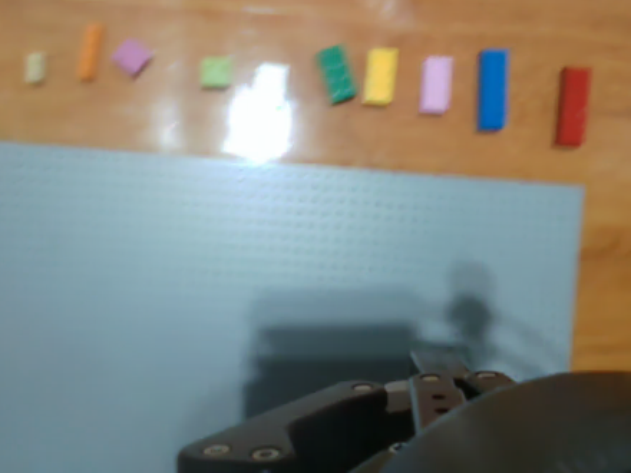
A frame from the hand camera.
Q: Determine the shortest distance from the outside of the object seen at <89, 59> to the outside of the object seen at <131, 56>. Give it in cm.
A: 1.0 centimeters
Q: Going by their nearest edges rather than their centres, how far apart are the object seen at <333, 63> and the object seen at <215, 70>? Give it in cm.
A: 5.2 centimeters
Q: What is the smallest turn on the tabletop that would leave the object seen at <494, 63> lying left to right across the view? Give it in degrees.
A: 87 deg
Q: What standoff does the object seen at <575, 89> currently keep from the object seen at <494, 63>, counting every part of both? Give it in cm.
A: 3.5 centimeters
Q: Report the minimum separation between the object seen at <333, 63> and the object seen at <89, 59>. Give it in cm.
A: 12.8 centimeters
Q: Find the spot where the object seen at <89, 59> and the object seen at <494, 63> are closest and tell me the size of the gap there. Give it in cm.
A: 23.0 centimeters
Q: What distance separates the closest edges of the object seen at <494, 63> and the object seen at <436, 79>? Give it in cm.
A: 1.7 centimeters
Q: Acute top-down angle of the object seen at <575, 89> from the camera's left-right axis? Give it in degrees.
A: 86 deg
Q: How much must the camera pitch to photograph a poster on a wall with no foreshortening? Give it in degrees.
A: 85 deg
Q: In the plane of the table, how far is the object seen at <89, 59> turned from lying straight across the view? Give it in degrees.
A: 83 deg
